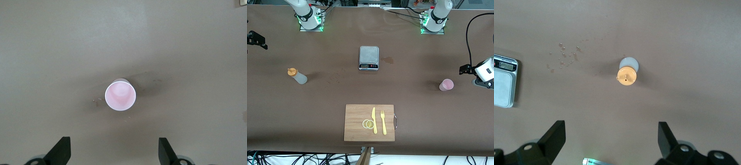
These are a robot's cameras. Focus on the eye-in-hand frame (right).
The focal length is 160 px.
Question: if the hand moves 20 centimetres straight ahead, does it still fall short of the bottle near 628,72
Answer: Yes.

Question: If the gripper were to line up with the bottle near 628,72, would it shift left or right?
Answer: Right.

